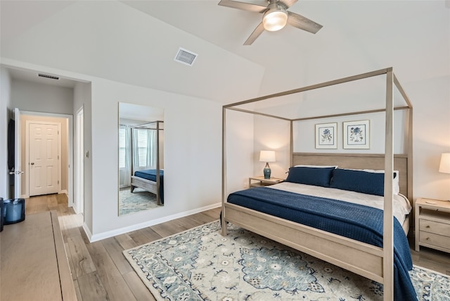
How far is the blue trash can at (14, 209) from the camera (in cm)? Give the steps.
Opposite edges: (14, 198), (14, 223)
Actual size ≈ 18.4 cm
Apparent size = 223 - 198 = 25 px
Focal length ≈ 200 px
Distance = focal length × actual size / apparent size = 200 × 18.4 / 25 = 147.2 cm
